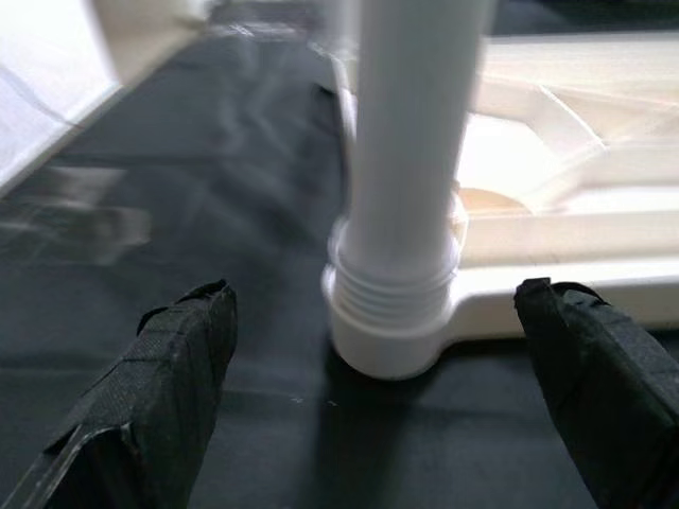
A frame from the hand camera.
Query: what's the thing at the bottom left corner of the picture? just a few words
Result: a black-wrapped gripper finger
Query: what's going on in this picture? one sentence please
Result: a gripper with two dark, tape-like covered fingers is facing an upright white tube that sits in a ribbed white base, with more white plastic framework to the right and a black surface underneath.
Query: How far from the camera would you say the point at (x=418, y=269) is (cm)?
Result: 15.2 centimeters
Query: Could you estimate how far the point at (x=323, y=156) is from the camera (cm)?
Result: 30.9 centimeters
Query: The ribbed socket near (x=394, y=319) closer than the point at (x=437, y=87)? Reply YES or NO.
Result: NO
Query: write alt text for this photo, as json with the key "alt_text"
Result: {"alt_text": "A white tube standing in a ribbed white holder on a black surface, between two black-wrapped gripper fingers"}
